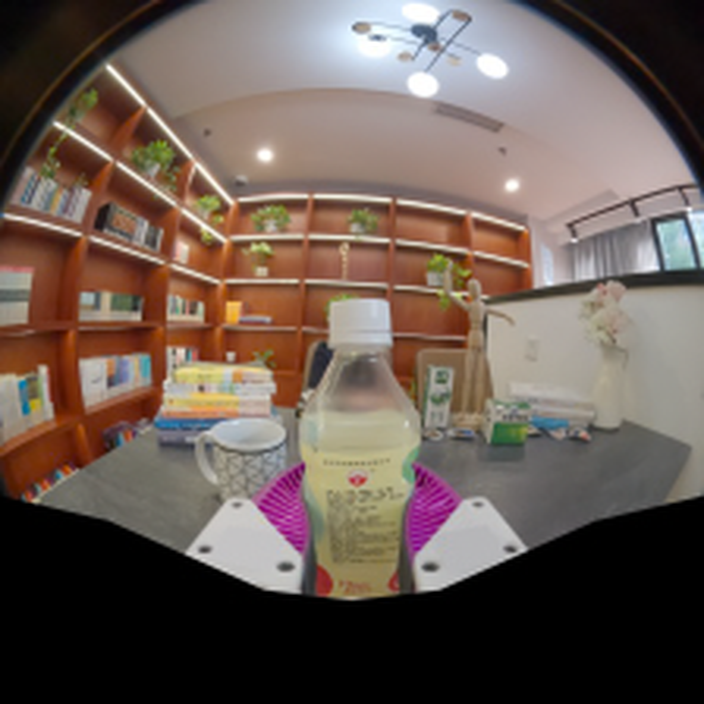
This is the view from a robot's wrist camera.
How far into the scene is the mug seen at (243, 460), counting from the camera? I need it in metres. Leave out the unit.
0.22

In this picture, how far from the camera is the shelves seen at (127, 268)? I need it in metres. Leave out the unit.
1.24

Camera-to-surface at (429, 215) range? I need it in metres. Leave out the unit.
2.59

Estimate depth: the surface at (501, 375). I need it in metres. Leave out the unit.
1.29

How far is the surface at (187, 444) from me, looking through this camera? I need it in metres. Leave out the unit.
0.38

